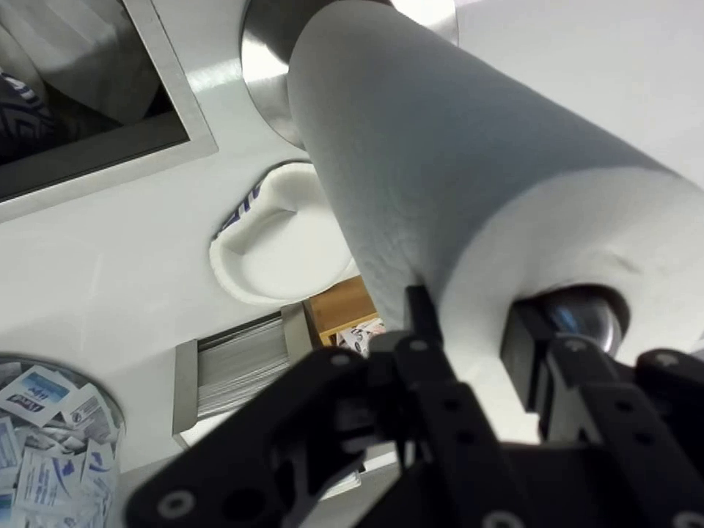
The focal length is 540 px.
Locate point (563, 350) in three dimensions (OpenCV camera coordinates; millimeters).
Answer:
(49, 20, 123)

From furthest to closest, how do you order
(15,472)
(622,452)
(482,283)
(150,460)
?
(150,460), (15,472), (482,283), (622,452)

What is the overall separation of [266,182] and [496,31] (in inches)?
8.96

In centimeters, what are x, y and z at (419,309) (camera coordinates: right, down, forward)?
(1.9, 1.3, 14.8)

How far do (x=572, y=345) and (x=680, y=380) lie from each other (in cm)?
2.3

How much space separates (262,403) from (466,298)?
6.8 cm

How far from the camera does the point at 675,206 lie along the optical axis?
5.63 inches

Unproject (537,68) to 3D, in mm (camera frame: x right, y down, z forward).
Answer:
(161, -170, 464)

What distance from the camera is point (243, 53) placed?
0.398 metres

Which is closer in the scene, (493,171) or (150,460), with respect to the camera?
(493,171)

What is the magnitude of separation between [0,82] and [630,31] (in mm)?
607

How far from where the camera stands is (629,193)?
0.457 feet

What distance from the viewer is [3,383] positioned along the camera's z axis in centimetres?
49.0

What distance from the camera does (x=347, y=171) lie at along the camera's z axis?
0.216 meters

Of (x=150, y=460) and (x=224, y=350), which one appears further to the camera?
(x=150, y=460)

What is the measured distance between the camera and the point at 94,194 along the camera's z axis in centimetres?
44.6

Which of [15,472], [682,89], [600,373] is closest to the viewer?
[600,373]

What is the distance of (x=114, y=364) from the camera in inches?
21.93

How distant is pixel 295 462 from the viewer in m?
0.099

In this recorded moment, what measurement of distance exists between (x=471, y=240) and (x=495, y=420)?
68 millimetres

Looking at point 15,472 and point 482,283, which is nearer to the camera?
point 482,283

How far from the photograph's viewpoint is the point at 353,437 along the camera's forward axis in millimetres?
121

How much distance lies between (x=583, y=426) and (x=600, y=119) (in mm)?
488
